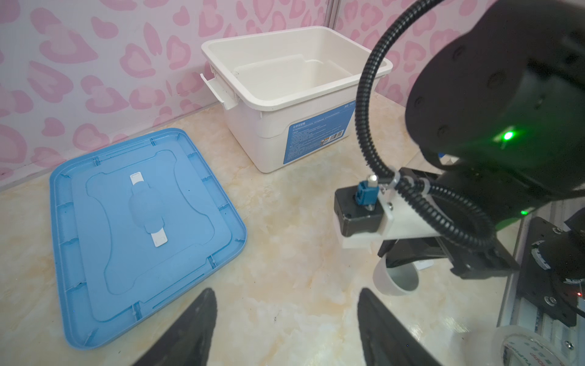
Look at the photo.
I want a half-size crop that includes the blue lid. Which half do I discard, left or right?

right

Which side should I shove the blue lid from, left or right, so it slides out of the frame across the more distant side edge?

left

